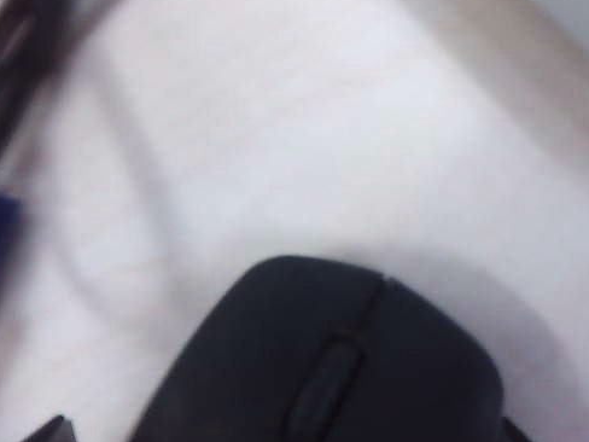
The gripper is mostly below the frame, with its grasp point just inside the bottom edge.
- In end-effector terms, how much left/right and up/down until the tool tip points at the mouse?
- Right by 0.8 centimeters; up by 1.1 centimeters.
- distance camera the mouse
(A) 15.6 centimeters
(B) 9.0 centimeters
- (B) 9.0 centimeters
